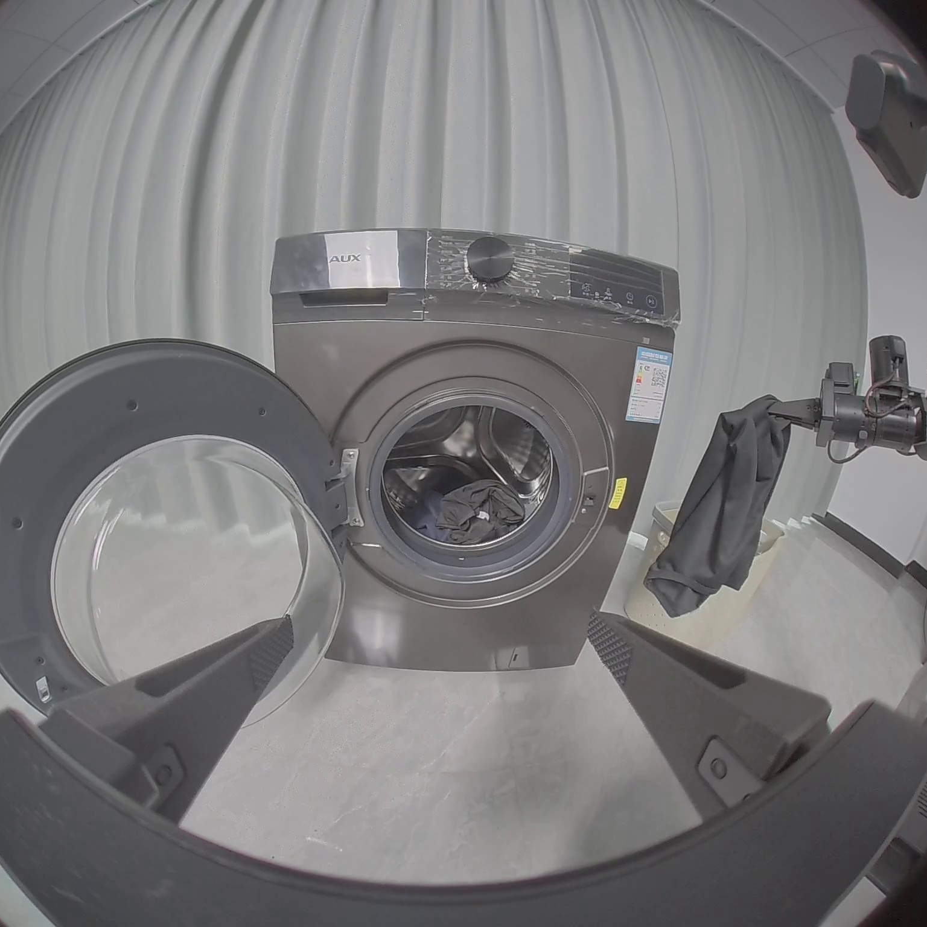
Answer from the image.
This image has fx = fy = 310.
Side to side, the width of the grey garment at (x=480, y=510) is about 7.5 in.
The estimated depth of the washing machine at (x=206, y=461) from the camera is 10.2 in.
In the depth comparison of the small white label at (x=653, y=365) and the grey garment at (x=480, y=510), the closer one is the small white label.
